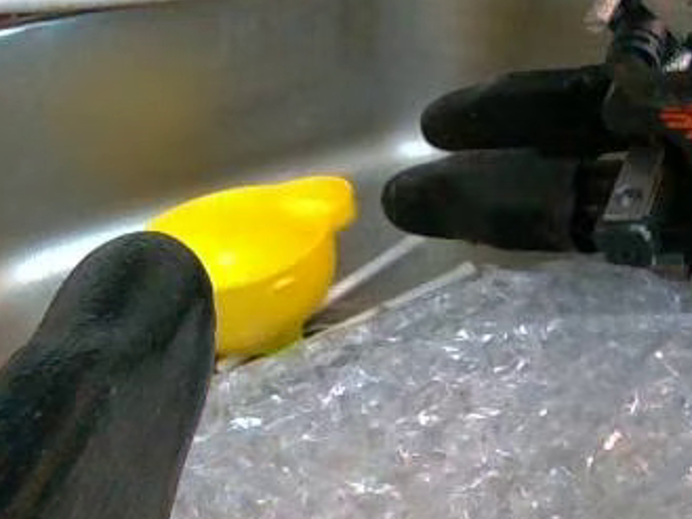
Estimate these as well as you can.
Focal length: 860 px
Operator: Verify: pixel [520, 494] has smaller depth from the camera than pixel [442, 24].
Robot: Yes
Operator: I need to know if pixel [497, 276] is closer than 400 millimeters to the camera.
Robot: Yes
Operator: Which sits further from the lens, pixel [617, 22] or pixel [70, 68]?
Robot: pixel [70, 68]
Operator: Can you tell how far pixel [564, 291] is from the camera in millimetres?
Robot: 181
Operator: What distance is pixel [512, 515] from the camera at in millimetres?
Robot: 141
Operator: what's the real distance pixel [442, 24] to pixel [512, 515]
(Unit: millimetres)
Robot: 433
